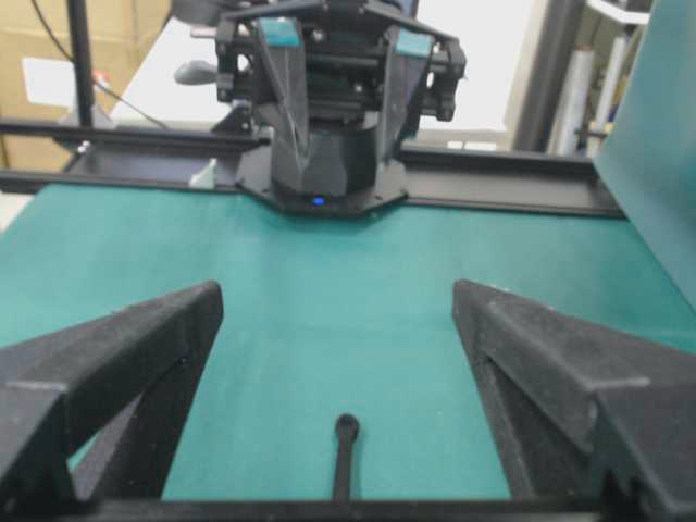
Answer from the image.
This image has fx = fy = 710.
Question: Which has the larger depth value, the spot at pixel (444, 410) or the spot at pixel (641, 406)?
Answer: That would be the spot at pixel (444, 410).

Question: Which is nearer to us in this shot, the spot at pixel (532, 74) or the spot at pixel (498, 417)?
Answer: That's the spot at pixel (498, 417).

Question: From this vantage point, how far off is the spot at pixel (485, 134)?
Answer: Looks like 53 inches.

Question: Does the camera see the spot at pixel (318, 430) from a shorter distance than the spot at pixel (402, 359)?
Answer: Yes.

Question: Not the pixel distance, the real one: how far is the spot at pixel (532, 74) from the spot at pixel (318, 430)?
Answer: About 98 inches apart.

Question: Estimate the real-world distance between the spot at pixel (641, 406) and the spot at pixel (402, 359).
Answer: About 20 inches, straight-line.

